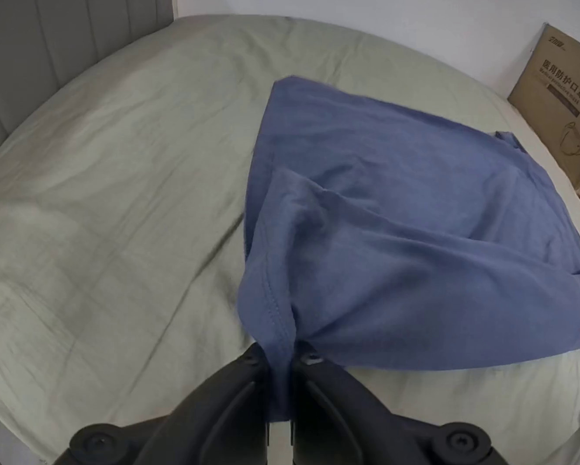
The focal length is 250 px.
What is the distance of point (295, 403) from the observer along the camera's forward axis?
0.081 meters

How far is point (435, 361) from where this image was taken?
13.8 cm

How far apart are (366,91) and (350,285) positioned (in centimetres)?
34.3

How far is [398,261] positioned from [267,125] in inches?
7.61

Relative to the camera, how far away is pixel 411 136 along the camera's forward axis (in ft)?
0.945

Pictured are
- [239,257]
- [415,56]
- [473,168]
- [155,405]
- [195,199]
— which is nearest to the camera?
[155,405]

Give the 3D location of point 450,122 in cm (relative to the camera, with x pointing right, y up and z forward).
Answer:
(26.3, 18.0, 32.9)

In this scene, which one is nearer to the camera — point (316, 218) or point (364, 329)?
point (364, 329)

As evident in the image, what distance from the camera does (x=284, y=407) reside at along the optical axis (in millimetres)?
86

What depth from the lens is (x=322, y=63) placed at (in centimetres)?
40.2

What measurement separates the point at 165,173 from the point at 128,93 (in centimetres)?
22.2

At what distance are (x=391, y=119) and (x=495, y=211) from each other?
180 millimetres

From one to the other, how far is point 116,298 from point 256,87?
1.016 feet

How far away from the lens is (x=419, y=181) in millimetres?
242

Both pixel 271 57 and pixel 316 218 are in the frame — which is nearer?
pixel 316 218

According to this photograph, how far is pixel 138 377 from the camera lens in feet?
0.376

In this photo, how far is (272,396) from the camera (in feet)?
0.283

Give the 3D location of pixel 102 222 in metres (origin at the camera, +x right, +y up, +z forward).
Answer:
(-0.156, 0.010, 0.169)

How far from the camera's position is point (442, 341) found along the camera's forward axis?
142 mm

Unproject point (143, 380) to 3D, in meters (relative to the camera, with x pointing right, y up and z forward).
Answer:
(-0.087, -0.088, 0.114)

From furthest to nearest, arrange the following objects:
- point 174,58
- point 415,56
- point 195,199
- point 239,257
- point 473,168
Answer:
point 415,56, point 174,58, point 473,168, point 195,199, point 239,257

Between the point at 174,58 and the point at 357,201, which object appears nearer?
the point at 357,201

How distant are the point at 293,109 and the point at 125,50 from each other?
551 millimetres
